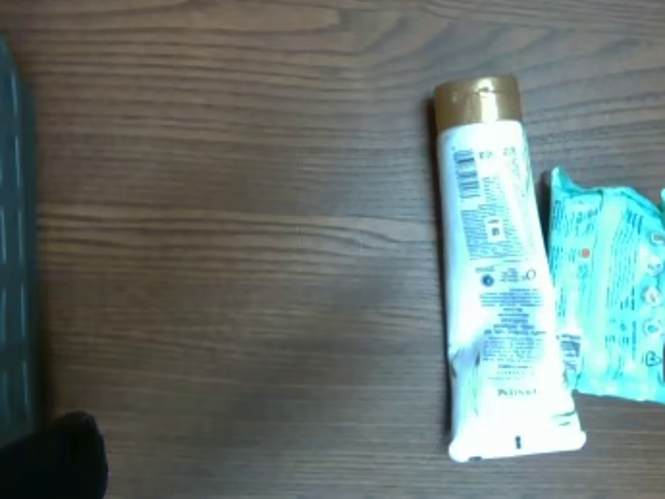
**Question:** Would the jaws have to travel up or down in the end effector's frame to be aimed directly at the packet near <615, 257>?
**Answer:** Move down.

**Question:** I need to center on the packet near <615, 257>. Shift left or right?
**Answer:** Easy: right.

